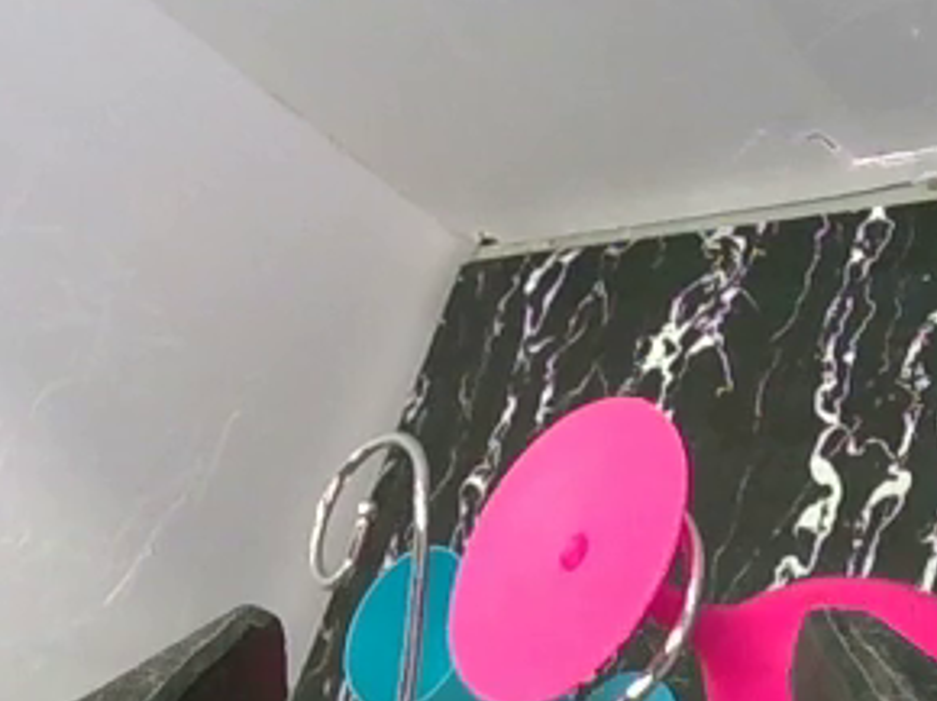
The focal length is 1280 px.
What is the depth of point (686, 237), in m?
0.843
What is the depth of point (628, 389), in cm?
81.6
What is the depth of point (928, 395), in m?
0.662
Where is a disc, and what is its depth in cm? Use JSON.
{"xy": [573, 547], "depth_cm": 28.7}
